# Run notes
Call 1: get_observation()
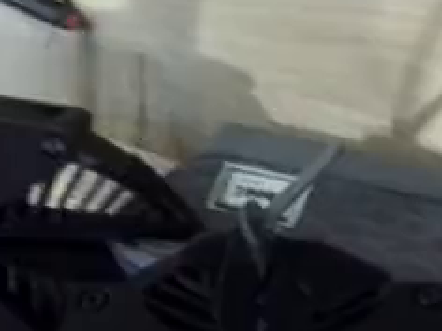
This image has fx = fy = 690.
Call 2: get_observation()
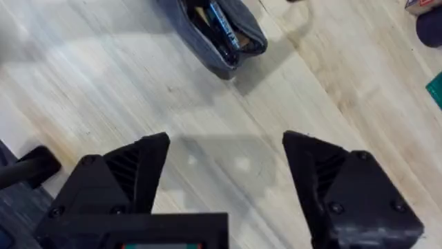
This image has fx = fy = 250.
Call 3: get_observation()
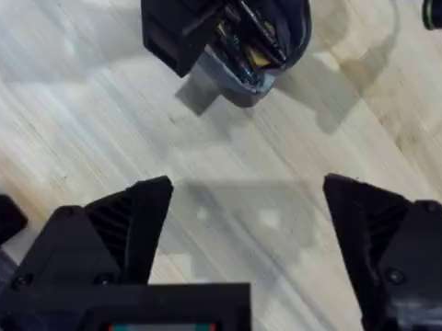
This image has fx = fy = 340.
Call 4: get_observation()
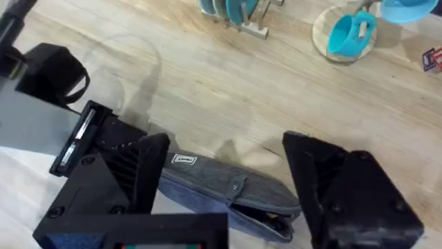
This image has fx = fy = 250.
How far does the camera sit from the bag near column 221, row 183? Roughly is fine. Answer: about 342 mm
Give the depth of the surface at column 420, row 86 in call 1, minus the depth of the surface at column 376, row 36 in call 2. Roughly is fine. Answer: -199 mm
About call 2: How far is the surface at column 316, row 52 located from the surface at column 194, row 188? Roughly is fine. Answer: about 310 mm
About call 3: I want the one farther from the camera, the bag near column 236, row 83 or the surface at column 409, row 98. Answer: the surface at column 409, row 98
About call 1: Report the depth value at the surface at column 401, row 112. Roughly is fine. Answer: about 263 mm
